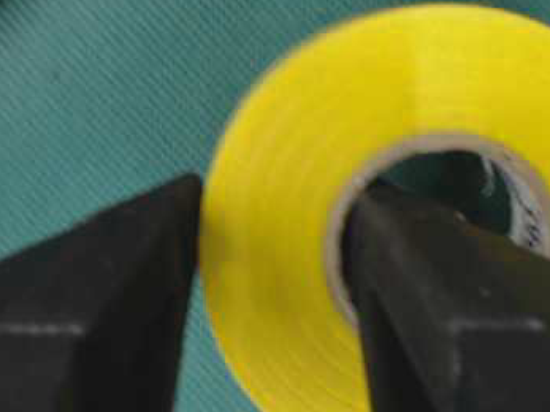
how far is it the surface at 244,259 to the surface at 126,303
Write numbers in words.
thirty-three millimetres
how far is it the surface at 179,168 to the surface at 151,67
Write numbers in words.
eighteen millimetres
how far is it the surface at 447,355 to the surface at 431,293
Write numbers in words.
ten millimetres
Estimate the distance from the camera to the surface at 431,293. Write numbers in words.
one hundred millimetres
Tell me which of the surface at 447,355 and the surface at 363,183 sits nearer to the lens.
the surface at 447,355
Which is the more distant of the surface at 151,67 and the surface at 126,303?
the surface at 151,67
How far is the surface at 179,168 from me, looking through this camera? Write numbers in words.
one hundred seventy-eight millimetres
